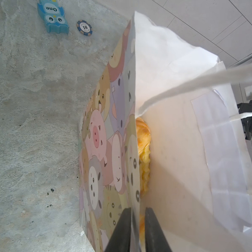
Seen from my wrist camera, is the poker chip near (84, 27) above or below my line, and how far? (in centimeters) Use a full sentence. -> In the end effector frame, the vertical misalignment between the approach axis and the poker chip near (84, 27) is 14.9 centimeters up.
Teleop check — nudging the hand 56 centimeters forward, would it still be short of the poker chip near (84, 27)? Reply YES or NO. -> NO.
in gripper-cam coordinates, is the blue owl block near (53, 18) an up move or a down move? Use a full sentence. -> Pointing the TCP at the blue owl block near (53, 18) means moving it in the image up.
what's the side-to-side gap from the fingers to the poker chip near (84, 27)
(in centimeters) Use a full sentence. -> The side offset from the fingertips to the poker chip near (84, 27) works out to 14.2 centimeters to the left.
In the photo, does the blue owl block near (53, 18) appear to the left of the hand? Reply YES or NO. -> YES.
